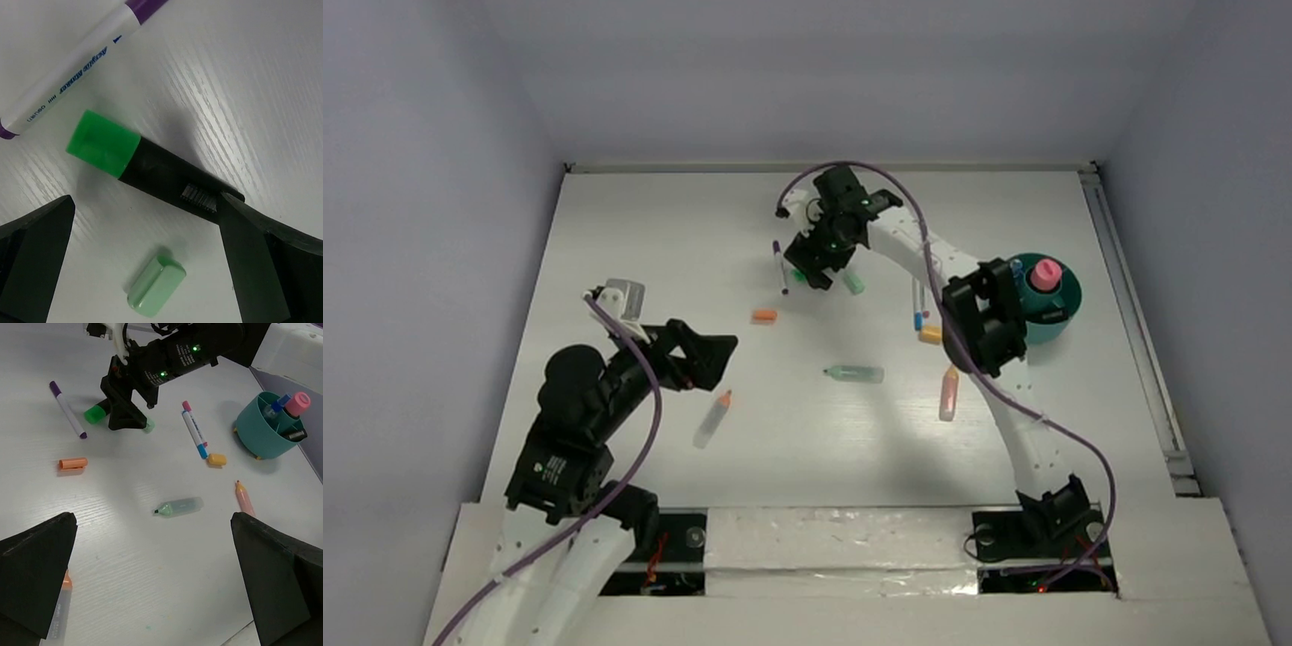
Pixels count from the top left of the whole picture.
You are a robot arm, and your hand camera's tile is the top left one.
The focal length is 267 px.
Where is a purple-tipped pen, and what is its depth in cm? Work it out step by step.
Pixel: (73, 74)
Edge pixels: (69, 53), (87, 73)
Apparent size = √((87 − 69)² + (73 − 53)²) = 27 px
Actual size ≈ 1.3 cm
Depth = focal length × actual size ÷ apparent size = 267 × 1.3 ÷ 27 = 12.9 cm
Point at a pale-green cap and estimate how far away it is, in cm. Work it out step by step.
Pixel: (156, 283)
Edge pixels: (134, 310), (174, 259)
Apparent size = √((174 − 134)² + (310 − 259)²) = 65 px
Actual size ≈ 4.2 cm
Depth = focal length × actual size ÷ apparent size = 267 × 4.2 ÷ 65 = 17.3 cm
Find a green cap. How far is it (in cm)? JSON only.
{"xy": [103, 143], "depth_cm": 13.6}
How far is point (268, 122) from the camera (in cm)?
15.1
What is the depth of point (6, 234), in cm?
8.9
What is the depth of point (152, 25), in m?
0.133
